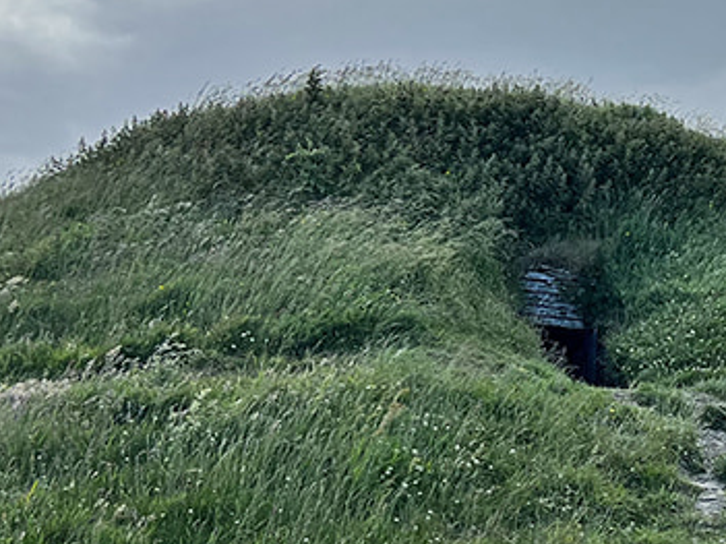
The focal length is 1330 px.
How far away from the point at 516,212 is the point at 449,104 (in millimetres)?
2908

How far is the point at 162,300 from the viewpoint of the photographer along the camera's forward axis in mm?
13215

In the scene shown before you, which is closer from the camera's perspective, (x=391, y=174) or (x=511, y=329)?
(x=511, y=329)

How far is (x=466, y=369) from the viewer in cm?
1122

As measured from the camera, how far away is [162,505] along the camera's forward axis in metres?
8.16

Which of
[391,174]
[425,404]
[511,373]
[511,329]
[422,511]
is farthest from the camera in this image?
[391,174]

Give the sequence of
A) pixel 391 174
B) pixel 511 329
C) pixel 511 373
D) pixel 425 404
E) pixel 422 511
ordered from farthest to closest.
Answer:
pixel 391 174 → pixel 511 329 → pixel 511 373 → pixel 425 404 → pixel 422 511

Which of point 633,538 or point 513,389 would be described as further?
point 513,389

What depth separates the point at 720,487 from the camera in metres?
9.99

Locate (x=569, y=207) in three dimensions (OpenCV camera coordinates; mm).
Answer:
(2939, -903, 18660)

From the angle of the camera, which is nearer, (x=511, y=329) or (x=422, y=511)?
(x=422, y=511)

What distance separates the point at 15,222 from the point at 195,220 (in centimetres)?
263

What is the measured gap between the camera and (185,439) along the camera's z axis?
895 centimetres

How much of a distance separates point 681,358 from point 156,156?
8.16 metres

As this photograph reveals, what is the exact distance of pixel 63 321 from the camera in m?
13.1

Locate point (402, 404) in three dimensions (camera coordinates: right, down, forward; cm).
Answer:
(30, 95, 965)

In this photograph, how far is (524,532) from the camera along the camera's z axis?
811 cm

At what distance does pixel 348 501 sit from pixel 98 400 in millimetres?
2427

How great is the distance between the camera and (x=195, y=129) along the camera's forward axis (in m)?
19.6

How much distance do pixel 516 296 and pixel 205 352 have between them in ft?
17.8

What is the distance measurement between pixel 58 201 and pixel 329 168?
3.36 m

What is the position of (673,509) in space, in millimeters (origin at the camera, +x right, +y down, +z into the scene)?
(2166, 1672, 9141)

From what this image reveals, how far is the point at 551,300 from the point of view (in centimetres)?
1688
